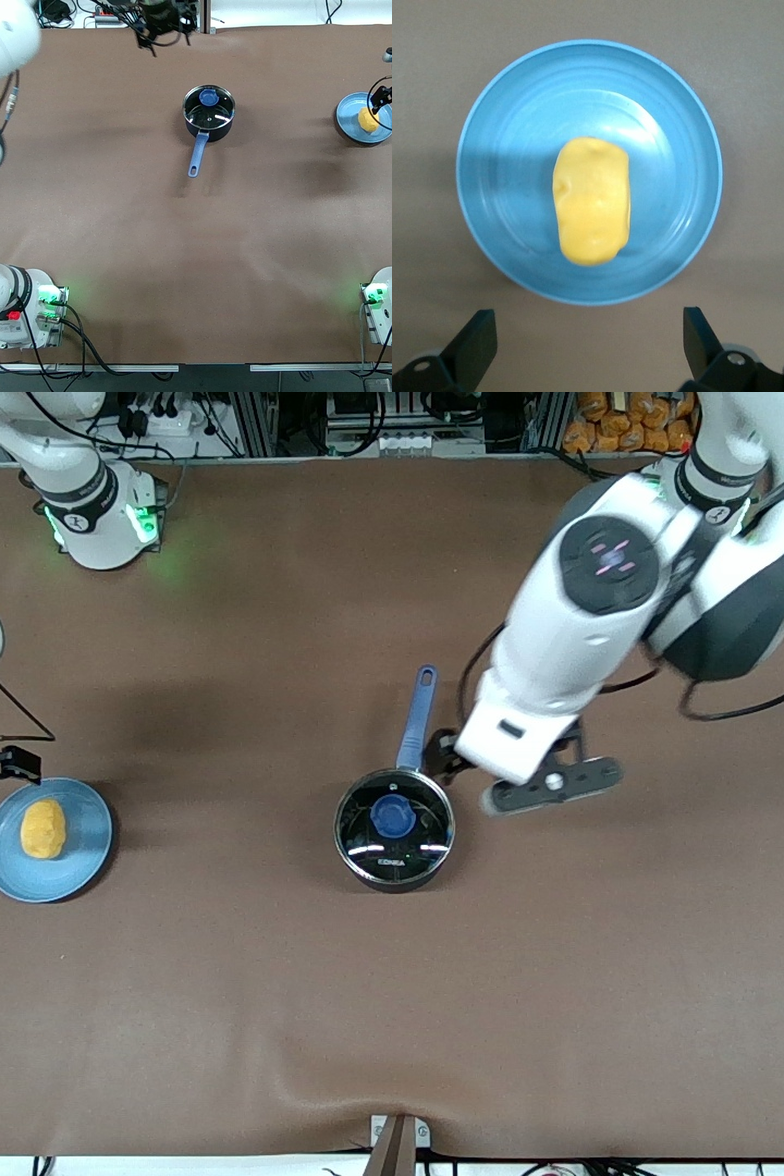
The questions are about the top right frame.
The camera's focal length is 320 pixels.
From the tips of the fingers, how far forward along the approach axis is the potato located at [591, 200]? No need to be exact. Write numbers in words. Two inches.
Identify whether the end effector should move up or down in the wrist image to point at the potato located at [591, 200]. Up.
